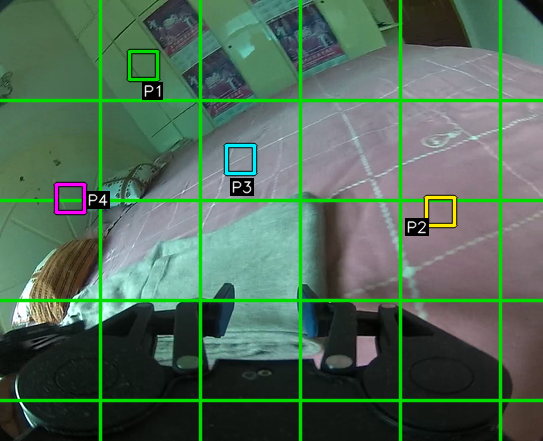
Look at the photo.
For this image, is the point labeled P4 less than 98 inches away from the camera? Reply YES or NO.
YES
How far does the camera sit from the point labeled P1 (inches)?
63.4
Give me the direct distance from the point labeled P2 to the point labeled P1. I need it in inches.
91.6
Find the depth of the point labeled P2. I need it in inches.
7.3
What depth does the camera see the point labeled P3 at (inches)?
24.5
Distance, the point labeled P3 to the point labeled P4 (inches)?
50.1
